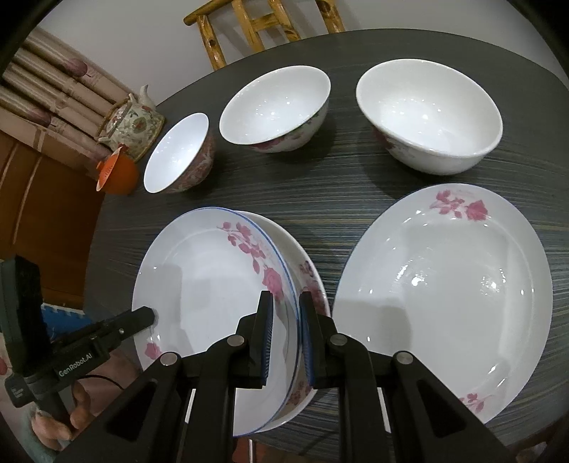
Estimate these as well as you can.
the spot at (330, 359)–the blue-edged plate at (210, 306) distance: 0.127 meters.
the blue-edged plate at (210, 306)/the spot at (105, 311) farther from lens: The spot at (105, 311).
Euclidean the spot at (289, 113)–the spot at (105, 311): 0.415 meters.
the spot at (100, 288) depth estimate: 0.307 meters.
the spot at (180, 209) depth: 0.249 meters.
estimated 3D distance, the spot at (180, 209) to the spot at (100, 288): 0.267 meters.
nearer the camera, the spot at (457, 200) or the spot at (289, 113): The spot at (457, 200).
